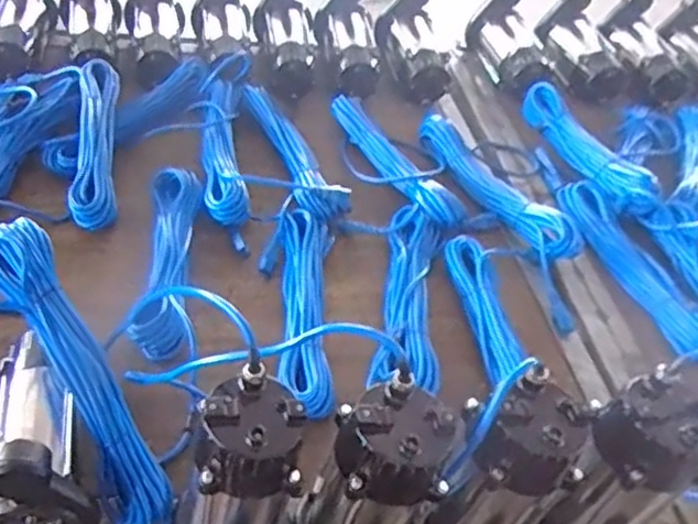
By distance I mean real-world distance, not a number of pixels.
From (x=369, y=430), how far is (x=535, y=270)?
0.596 m

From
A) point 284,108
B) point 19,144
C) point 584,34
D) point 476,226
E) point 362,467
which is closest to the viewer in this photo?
point 362,467

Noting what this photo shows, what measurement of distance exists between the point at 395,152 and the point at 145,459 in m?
0.707

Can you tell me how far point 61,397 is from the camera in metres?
0.738

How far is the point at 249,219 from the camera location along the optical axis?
1.048m

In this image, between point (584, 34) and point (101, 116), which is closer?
point (101, 116)

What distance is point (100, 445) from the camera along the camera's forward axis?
0.700 meters

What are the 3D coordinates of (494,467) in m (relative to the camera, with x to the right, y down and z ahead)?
(0.124, 0.180, 0.656)

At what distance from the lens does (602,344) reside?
1111 millimetres

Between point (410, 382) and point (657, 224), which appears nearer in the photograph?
point (410, 382)

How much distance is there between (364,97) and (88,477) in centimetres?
90.1

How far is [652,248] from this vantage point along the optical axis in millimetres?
1199

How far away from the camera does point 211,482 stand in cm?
58.2

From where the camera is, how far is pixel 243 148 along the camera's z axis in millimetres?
1190

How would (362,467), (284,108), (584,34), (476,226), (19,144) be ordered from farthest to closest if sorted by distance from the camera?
(584,34)
(284,108)
(476,226)
(19,144)
(362,467)

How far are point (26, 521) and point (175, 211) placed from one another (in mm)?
491

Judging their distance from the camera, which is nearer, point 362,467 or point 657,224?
point 362,467

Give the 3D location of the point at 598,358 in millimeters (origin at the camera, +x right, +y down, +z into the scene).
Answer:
(336, 134, 1065)

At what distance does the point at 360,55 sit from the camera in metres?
1.382

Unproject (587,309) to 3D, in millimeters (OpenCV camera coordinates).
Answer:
(343, 72, 1138)

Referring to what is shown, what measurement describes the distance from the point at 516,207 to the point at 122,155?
635 millimetres

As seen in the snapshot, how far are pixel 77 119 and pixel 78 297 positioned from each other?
31.6 cm

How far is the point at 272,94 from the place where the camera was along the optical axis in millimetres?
1316
